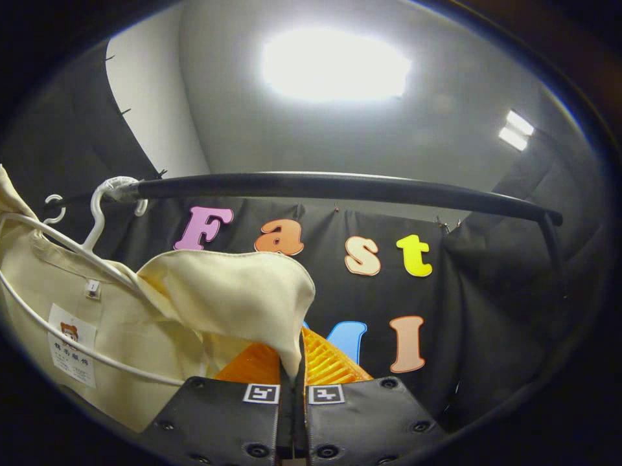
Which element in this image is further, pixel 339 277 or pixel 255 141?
pixel 255 141

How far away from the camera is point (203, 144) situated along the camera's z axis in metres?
1.97

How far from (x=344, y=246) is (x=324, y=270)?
0.548ft

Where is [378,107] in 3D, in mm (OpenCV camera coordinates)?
(532, -1078, 1250)

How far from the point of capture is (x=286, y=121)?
5.274 feet

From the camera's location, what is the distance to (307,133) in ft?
5.57

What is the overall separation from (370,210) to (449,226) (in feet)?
4.30

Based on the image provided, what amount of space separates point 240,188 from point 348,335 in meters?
0.68

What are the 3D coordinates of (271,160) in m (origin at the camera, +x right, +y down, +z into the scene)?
(-0.410, -0.896, 2.092)

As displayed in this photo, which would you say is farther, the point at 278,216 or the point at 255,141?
the point at 255,141

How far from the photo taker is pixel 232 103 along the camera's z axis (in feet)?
4.84

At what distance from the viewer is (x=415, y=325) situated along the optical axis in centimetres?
65.4

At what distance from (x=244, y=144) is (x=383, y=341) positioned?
2220mm

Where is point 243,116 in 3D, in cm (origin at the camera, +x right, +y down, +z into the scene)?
(-61.7, -127.0, 161.9)

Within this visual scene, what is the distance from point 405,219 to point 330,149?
1147 millimetres

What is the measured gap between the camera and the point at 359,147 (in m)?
1.72

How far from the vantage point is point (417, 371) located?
1.704ft

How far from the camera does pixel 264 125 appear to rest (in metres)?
1.70

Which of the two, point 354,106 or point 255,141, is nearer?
point 354,106

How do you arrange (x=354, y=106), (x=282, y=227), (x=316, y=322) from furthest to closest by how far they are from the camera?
(x=354, y=106)
(x=282, y=227)
(x=316, y=322)

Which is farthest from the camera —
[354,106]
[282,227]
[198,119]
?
[198,119]

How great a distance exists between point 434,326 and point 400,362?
223 millimetres

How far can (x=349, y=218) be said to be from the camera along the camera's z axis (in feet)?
3.45
